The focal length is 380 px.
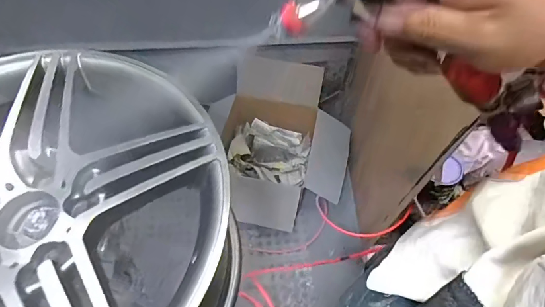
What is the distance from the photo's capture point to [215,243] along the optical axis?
0.417m

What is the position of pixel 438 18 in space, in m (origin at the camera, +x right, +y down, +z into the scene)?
(0.098, -0.080, 0.223)

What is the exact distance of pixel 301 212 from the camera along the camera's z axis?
1.415 m

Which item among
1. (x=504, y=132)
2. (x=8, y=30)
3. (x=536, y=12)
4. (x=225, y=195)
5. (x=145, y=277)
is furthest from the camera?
(x=8, y=30)

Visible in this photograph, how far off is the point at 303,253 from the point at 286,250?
0.064m

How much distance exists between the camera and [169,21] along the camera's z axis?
119.1 cm

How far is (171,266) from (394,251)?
1.959 ft

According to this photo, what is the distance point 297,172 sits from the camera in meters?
1.412

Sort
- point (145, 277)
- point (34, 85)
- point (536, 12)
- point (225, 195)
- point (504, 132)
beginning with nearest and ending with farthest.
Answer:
point (536, 12), point (504, 132), point (225, 195), point (34, 85), point (145, 277)

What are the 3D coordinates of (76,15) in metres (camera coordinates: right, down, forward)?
(-0.594, -0.418, 1.143)

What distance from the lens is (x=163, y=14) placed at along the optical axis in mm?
1163

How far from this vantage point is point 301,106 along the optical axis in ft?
4.739

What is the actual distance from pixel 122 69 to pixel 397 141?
868 mm

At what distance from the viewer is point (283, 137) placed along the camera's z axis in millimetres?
1481

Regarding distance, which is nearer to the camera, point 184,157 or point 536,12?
point 536,12

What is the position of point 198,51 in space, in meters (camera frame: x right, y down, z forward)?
(-0.255, -0.351, 1.295)

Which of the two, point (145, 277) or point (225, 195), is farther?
point (145, 277)

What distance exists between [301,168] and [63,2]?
3.040 feet

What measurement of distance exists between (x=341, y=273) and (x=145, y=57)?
1.016 m

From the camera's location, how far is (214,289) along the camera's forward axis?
1.976 feet

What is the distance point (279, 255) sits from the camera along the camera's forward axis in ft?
4.470

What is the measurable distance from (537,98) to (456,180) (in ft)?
2.749
